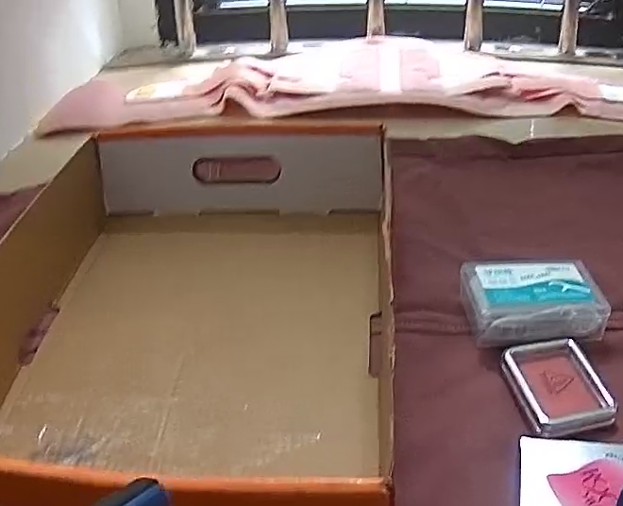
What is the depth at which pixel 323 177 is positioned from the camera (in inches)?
21.12

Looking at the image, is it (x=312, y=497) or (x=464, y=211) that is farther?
(x=464, y=211)

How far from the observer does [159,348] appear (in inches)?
16.57

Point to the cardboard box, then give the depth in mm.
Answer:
(175, 337), 430 mm

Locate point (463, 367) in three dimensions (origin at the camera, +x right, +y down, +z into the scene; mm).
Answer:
(85, 65, 391)

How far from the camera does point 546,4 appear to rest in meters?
0.98

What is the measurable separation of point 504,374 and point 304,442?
4.72 inches

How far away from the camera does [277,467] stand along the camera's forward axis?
33.8 centimetres

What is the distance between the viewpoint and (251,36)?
102.4cm

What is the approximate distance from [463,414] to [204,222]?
0.27 meters

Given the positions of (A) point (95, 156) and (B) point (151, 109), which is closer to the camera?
(A) point (95, 156)

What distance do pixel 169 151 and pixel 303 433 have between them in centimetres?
27.1

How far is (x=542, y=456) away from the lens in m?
0.31

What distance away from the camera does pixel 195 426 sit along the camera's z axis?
0.36 metres

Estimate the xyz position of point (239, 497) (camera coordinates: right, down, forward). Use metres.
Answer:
(-0.027, 0.087, 0.243)

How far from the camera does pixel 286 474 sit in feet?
1.09

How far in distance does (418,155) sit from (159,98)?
0.36 metres

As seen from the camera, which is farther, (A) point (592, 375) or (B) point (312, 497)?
(A) point (592, 375)
